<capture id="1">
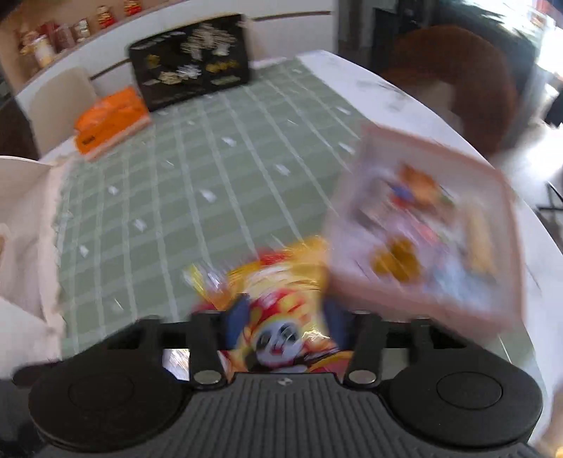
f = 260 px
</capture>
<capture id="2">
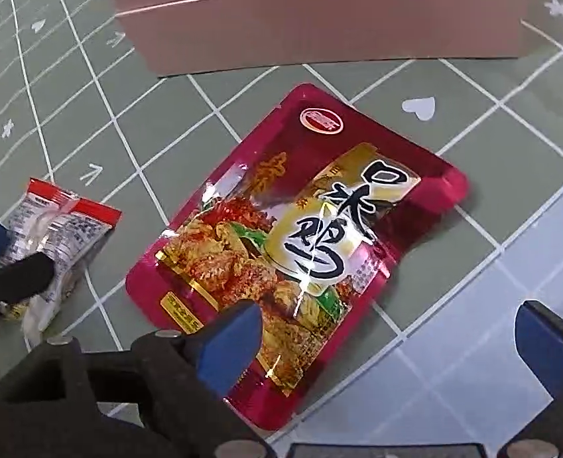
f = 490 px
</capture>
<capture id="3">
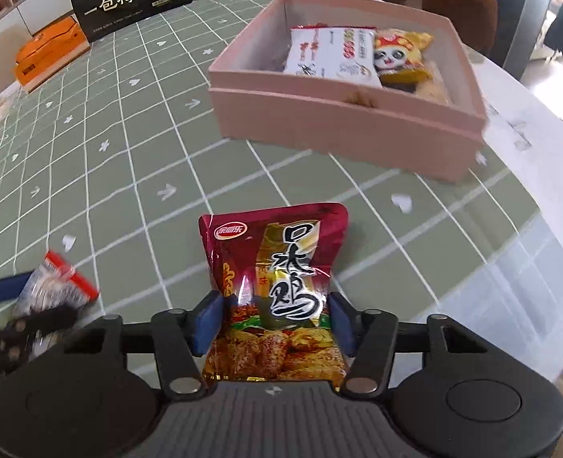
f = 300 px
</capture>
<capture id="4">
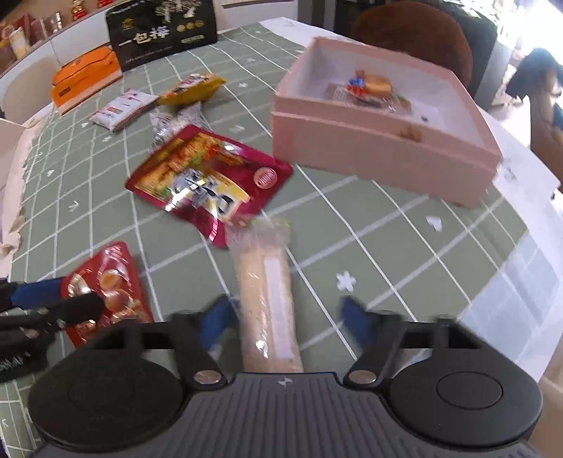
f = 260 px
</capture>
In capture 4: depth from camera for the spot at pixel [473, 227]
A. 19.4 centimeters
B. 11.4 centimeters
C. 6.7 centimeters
A
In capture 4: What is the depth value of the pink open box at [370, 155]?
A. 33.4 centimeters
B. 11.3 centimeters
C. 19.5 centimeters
C
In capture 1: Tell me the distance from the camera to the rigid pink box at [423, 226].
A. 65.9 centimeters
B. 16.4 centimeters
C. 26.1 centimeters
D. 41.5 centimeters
C
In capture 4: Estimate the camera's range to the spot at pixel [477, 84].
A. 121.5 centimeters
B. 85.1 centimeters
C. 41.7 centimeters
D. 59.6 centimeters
A
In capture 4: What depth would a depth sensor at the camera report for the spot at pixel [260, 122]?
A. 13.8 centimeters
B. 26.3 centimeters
B
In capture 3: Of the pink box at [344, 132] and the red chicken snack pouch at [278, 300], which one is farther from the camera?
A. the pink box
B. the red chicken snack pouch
A
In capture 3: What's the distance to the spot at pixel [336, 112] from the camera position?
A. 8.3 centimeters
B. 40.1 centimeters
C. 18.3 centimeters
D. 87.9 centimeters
C
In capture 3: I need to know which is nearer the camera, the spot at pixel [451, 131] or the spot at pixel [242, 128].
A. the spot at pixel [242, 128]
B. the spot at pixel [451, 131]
B
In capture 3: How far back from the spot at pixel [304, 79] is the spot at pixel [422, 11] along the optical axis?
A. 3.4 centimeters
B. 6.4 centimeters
B
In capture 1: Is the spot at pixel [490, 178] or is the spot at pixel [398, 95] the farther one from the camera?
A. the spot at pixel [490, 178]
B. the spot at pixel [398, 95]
B
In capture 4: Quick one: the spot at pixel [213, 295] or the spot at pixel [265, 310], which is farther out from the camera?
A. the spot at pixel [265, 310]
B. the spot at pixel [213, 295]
B
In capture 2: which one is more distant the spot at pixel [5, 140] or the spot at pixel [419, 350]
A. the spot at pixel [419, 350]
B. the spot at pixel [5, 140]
B
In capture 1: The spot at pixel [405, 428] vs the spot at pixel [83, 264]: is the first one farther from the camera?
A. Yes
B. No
B
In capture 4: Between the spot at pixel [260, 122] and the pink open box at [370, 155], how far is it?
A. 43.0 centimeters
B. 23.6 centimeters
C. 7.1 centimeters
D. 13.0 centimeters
D
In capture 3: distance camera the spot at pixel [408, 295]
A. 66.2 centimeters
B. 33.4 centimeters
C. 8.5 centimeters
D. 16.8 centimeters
D
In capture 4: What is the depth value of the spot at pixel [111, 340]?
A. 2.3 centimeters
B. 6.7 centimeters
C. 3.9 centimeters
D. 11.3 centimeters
B
